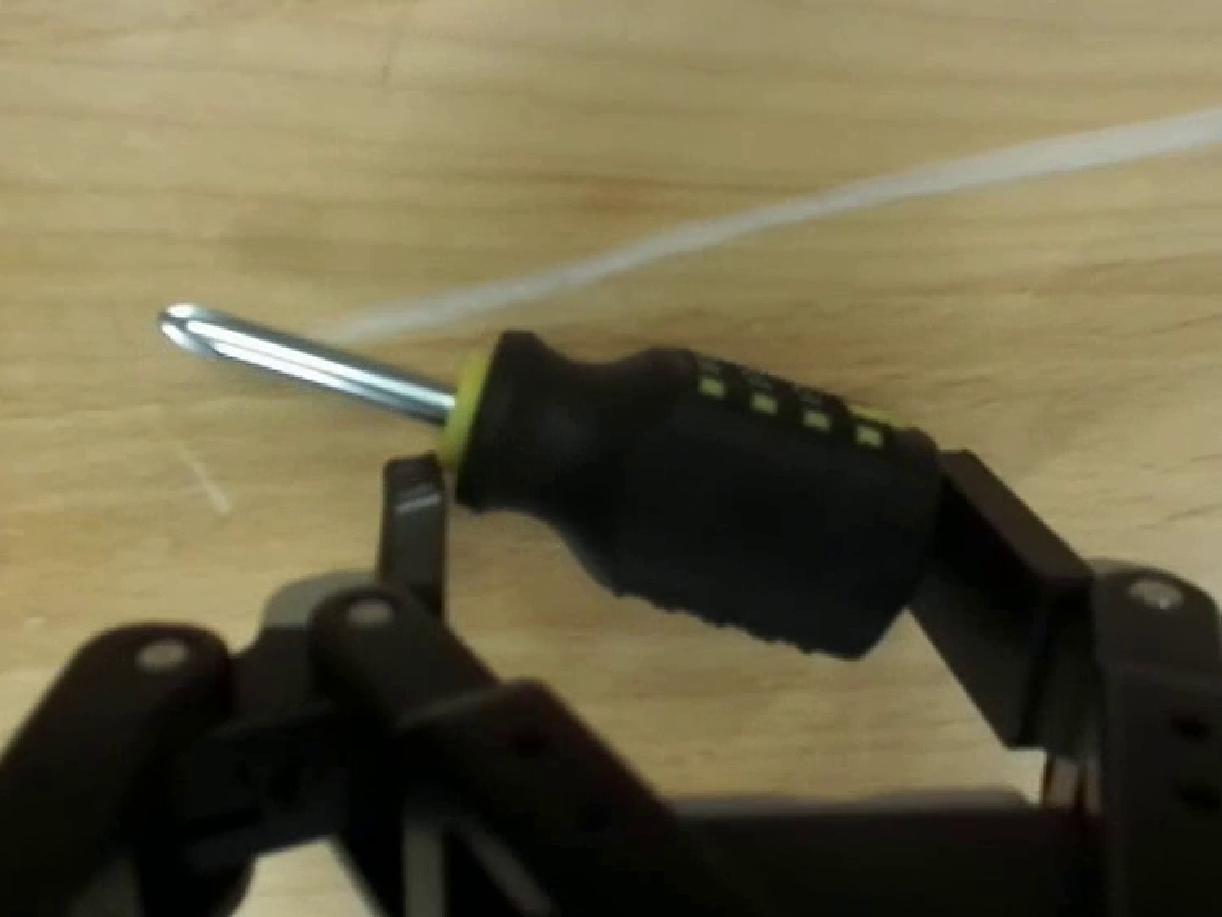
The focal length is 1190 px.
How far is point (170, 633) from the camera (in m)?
0.119
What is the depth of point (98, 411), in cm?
16.6
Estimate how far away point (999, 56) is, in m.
0.151
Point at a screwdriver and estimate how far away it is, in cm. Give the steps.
Position in the image: (736, 495)
Endpoints: (160, 318), (925, 555)
Size in pixels = √((925 − 160)² + (555 − 318)²) = 801 px
Actual size ≈ 10.3 cm
Distance from the camera = focal length × actual size / size in pixels = 1190 × 10.3 / 801 = 15.3 cm
